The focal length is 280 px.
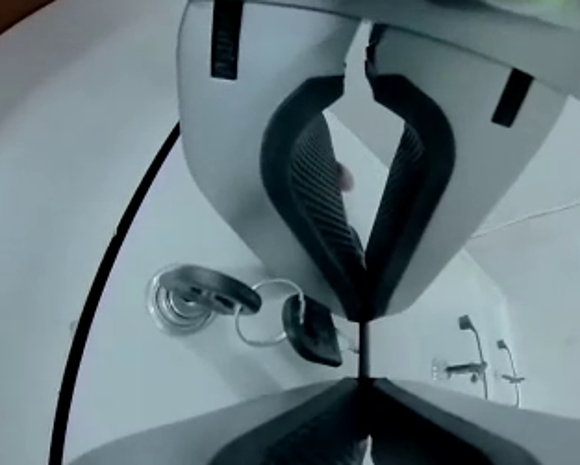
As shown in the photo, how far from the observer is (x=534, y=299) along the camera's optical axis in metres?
0.61

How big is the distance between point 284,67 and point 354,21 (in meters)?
0.03

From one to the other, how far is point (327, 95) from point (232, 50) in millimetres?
36

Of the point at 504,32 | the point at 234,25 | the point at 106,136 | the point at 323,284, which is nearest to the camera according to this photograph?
the point at 504,32

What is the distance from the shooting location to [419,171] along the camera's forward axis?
10.0cm

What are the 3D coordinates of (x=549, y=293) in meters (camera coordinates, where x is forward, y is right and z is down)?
(0.571, 0.722, 0.172)

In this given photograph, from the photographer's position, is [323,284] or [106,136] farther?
[106,136]

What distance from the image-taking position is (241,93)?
0.315 feet

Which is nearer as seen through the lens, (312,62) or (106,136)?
(312,62)

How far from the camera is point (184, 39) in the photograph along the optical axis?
0.09 meters

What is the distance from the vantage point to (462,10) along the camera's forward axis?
56mm

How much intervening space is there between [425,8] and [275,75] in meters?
0.05

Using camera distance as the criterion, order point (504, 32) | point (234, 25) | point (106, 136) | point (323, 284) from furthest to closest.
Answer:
point (106, 136) → point (323, 284) → point (234, 25) → point (504, 32)

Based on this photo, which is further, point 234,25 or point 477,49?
point 234,25

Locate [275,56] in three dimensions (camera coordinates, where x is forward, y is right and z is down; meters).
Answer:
(0.085, -0.007, -0.057)

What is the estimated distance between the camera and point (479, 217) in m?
0.10

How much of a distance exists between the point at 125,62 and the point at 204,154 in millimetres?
310

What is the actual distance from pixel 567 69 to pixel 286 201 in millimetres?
112

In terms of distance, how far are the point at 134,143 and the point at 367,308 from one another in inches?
11.31

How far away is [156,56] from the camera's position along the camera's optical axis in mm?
332

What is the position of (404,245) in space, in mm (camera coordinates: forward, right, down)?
(110, 47, 5)

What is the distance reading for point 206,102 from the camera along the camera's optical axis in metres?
0.10

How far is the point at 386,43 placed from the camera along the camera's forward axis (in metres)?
0.07
